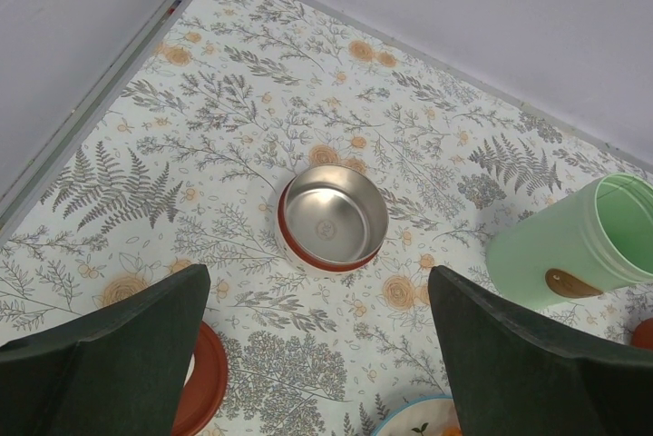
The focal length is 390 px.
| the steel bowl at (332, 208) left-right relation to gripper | right |
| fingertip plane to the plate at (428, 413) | 1.9 centimetres |
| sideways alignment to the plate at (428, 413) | right: 10.4 centimetres |
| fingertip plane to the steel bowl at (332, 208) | 21.7 centimetres |
